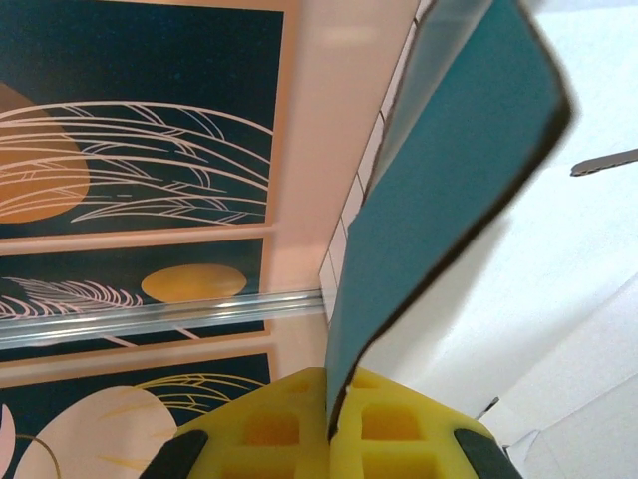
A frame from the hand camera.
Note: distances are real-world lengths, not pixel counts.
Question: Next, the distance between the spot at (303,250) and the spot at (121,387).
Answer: The spot at (121,387) lies at a distance from the spot at (303,250) of about 41.1 centimetres.

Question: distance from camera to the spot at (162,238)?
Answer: From the lens, the spot at (162,238) is about 55.8 centimetres away.

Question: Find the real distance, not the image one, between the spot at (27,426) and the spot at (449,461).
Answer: The 3D distance between the spot at (27,426) and the spot at (449,461) comes to 83.1 centimetres.

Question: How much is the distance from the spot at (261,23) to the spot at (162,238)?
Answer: The direct distance between the spot at (261,23) and the spot at (162,238) works out to 34.4 centimetres.

